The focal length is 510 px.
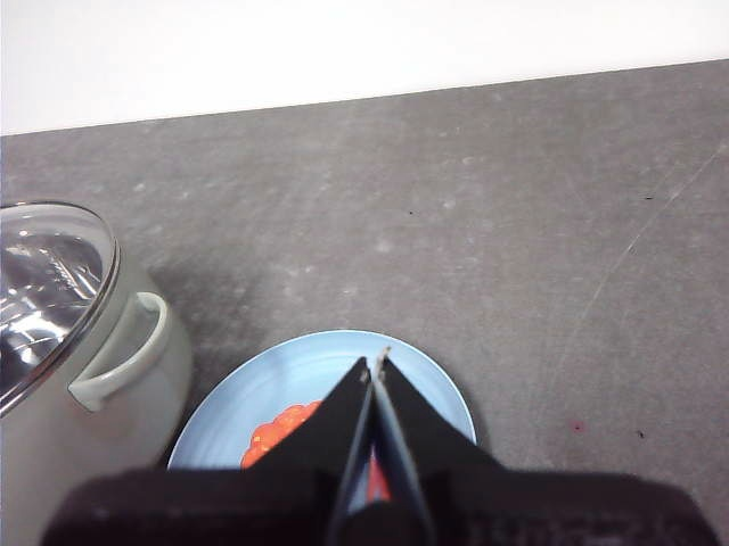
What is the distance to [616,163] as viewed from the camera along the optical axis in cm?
53.1

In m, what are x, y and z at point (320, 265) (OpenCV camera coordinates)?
(-0.051, -0.006, 0.496)

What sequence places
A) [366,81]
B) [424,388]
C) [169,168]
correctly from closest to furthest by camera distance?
[424,388]
[169,168]
[366,81]

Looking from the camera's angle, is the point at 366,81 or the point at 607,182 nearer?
the point at 607,182

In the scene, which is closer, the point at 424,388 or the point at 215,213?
the point at 424,388

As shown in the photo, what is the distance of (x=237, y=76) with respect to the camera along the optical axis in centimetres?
76.7

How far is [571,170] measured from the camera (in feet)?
1.761

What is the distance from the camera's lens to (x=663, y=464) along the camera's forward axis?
30.8 centimetres

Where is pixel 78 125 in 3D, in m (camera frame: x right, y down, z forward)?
(-0.496, -0.245, 0.867)

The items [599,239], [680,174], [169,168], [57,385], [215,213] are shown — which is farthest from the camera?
[169,168]

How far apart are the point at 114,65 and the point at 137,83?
1.52 inches

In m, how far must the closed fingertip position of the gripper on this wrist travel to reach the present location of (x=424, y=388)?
0.242

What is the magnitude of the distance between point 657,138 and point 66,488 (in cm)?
60.4

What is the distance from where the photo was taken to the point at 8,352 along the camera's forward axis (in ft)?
1.392

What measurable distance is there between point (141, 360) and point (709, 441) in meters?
0.336

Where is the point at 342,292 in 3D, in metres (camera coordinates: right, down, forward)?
(-0.028, 0.019, 0.463)

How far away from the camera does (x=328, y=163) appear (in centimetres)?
63.4

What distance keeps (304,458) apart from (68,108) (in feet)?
3.135

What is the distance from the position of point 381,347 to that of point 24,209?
290 mm

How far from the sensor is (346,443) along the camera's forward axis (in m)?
0.086

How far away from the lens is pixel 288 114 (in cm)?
76.1

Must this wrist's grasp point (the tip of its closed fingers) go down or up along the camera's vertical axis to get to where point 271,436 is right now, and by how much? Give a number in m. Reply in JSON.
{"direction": "down", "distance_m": 0.071}

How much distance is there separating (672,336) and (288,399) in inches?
11.17

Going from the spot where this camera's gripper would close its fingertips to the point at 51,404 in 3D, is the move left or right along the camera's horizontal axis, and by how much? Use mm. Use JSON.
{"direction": "left", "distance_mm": 167}

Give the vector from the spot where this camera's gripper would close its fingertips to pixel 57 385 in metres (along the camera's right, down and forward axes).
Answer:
(-0.164, 0.033, 0.135)

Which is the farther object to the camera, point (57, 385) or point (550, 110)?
point (550, 110)

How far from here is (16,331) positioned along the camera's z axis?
42.4 centimetres
